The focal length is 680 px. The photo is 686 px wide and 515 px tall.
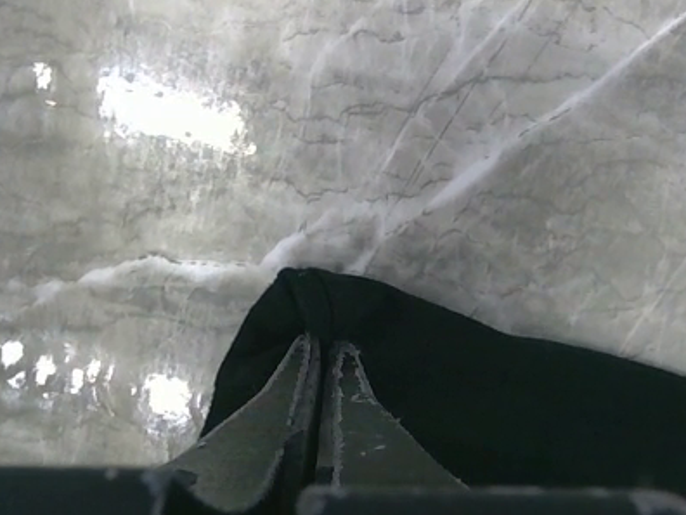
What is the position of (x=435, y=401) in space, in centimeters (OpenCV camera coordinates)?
(2.3, 3.6, 16.8)

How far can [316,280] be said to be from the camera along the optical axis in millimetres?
158

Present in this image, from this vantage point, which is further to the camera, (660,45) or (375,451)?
(660,45)

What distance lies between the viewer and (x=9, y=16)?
145 millimetres

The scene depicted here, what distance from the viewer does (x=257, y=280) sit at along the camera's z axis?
0.16 metres

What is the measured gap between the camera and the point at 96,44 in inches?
5.79

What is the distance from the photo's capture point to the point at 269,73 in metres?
0.15

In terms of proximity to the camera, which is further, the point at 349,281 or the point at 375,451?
the point at 349,281

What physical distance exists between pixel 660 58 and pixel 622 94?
0.01 metres

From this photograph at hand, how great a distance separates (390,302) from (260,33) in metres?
0.07

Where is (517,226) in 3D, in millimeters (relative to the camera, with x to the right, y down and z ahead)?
(41, -7, 160)

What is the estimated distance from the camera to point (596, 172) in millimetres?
159

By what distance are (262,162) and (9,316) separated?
68mm

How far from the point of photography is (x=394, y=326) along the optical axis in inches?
6.42

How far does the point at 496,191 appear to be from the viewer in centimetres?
15.8

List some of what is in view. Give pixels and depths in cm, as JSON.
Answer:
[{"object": "t-shirt", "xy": [584, 427], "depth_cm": 17.1}]

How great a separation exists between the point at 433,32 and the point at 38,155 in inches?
3.59
